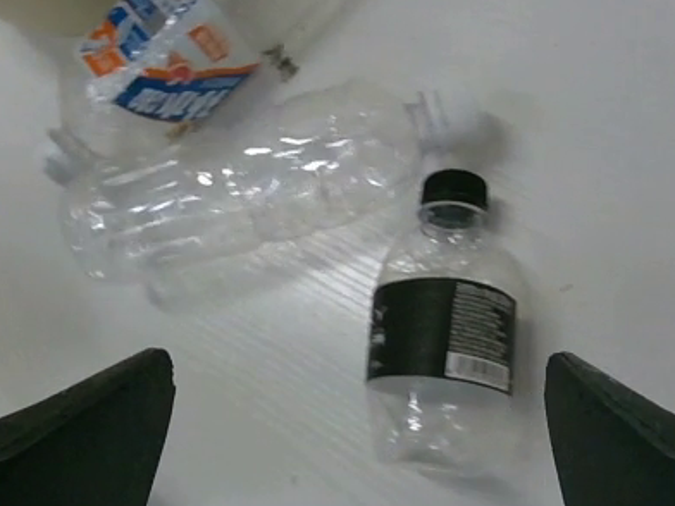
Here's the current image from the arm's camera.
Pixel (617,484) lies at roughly 10 cm from the camera.
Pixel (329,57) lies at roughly 38 cm from the camera.
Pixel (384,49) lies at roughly 37 cm from the camera.
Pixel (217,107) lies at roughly 40 cm from the camera.
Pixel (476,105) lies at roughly 34 cm from the camera.
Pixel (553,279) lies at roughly 31 cm from the camera.
